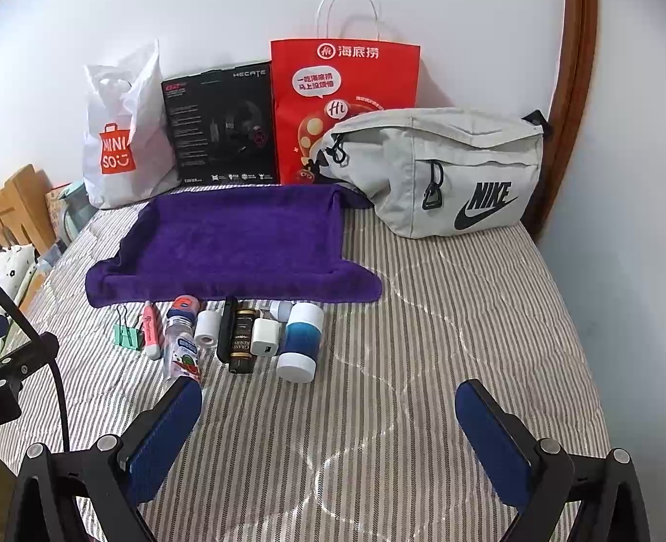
3D dist the grey waist bag at (x=440, y=167) to the striped bedcover at (x=445, y=333): 20.5 cm.
camera-to-grey waist bag at (x=440, y=167) distance: 34.7 cm.
camera depth of the striped bedcover at (x=445, y=333): 31.7 cm.
sensor-to-surface at (x=109, y=298) distance: 33.3 cm.
camera distance difference the surface at (x=244, y=216) vs the surface at (x=490, y=500): 28.4 cm.
more remote of the surface at (x=521, y=199) and the surface at (x=441, y=438): The surface at (x=521, y=199).
